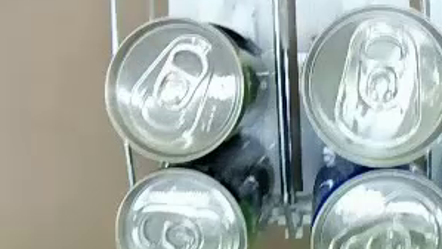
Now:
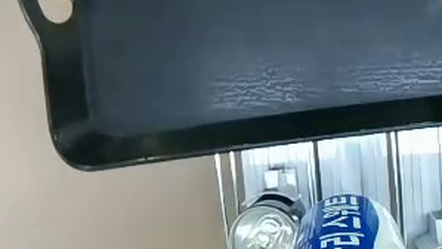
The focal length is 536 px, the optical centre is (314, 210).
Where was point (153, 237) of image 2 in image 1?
[31, 127]
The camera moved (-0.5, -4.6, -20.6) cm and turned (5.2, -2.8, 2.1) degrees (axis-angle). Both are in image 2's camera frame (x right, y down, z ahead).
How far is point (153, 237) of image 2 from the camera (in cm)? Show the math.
Match in image 1: (31, 127)
Lens distortion: too large to triangulate
Depth by eye ≈ 53.2 cm
